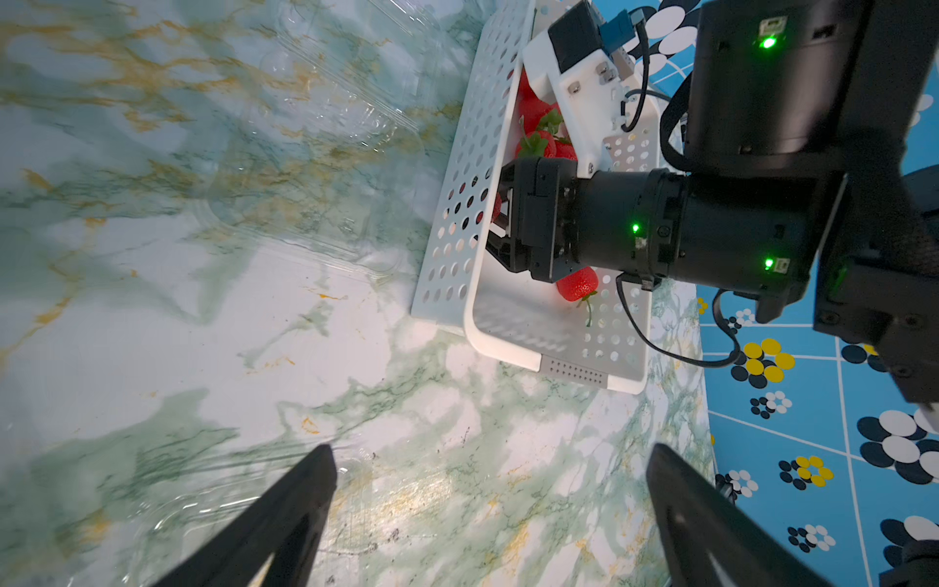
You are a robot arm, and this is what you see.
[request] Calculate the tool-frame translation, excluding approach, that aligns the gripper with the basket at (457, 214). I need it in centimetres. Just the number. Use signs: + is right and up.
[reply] [-1.9, 2.2]
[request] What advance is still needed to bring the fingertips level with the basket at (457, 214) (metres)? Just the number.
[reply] 0.156
